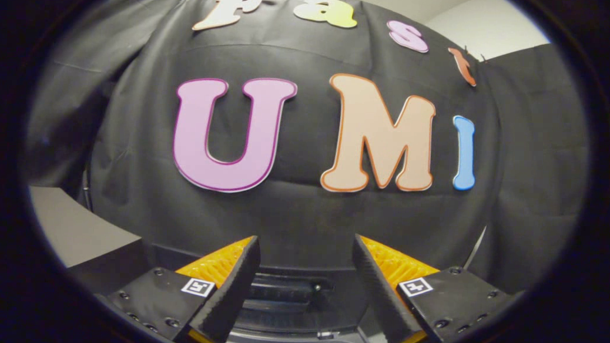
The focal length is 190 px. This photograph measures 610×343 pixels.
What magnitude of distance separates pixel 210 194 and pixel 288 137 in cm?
24.1

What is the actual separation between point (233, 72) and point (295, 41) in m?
0.210

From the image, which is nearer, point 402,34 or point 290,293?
point 290,293

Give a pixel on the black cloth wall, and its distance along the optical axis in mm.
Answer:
(308,220), 434 mm

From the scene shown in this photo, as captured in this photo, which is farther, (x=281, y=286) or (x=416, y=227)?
(x=416, y=227)

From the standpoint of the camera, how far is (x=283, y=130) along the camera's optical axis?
1.397 feet

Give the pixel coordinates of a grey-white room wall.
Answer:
(73, 226)

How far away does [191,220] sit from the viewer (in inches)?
16.21

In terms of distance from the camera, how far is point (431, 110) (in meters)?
0.456

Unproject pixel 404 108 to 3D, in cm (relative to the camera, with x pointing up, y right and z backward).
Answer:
(18.9, 26.2, -43.8)

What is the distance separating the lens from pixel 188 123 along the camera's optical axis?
0.405 m

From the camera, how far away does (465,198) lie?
0.473 m

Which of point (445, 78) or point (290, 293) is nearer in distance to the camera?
point (290, 293)

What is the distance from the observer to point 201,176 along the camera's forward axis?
41.3 cm

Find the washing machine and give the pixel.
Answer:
(290,293)

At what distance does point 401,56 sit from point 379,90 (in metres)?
0.215

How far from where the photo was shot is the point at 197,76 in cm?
40.7

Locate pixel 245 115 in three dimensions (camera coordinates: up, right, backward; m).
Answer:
(0.149, -0.141, -0.419)

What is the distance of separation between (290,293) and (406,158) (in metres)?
0.423

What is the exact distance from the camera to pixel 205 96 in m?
0.405
